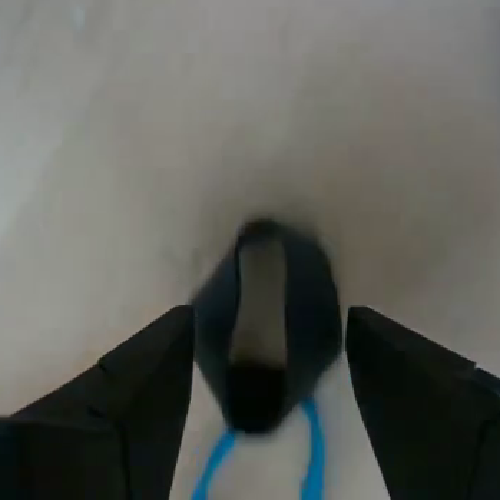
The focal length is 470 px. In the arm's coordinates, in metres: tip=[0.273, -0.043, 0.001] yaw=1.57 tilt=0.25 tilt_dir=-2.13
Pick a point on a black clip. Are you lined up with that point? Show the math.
Black clip: at (262, 321)
Where the gripper would land: (268, 327)
Error right in the image ≈ -0.001 m
Error up in the image ≈ 0.004 m
Image right, in the arm's axes = (cos(yaw), sin(yaw)) = (cos(1.57), sin(1.57)) = (0.001, 1.000)
Image up, in the arm's axes = (-sin(yaw), cos(yaw)) = (-1.000, 0.001)
Move = error right × image right + error up × image up = -0.001 × (0.001, 1.000) + 0.004 × (-1.000, 0.001) = (-0.004, -0.001) m
Target = tip + move = (0.273, -0.043) + (-0.004, -0.001) = (0.269, -0.044) m
Length of the move = √((-0.004)² + (-0.001)²) = 0.004 m
Lined up (within 0.02 m)? 0.004 < 0.02, so yes
